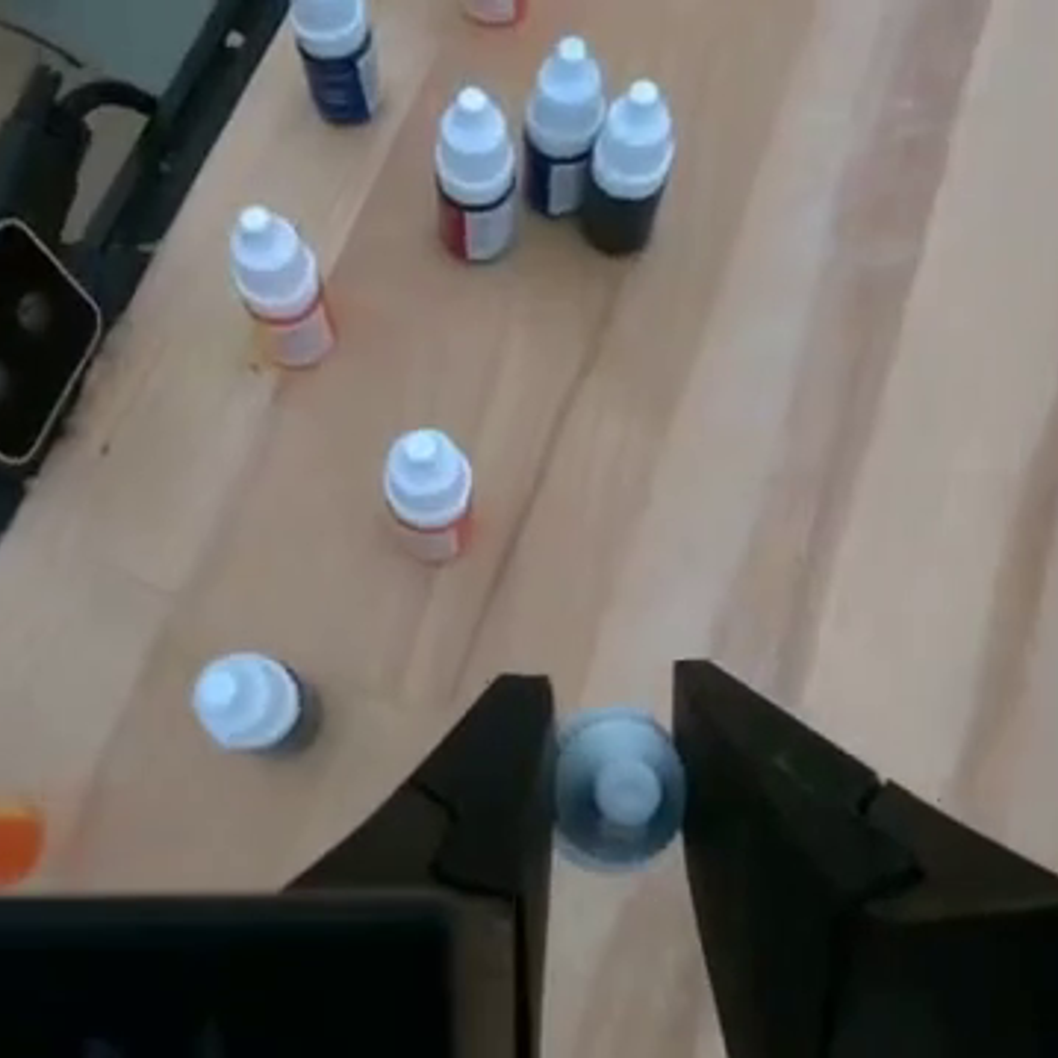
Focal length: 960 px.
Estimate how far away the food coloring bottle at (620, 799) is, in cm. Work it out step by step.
True size ~ 1.6 cm
Edge pixels: (620, 708), (620, 867)
Apparent size = 867 - 708 = 159 px
Depth = focal length * true size / apparent size = 960 * 1.6 / 159 = 9.7 cm
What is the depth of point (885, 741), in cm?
21.2
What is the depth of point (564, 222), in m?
0.247
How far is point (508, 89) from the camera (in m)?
0.258
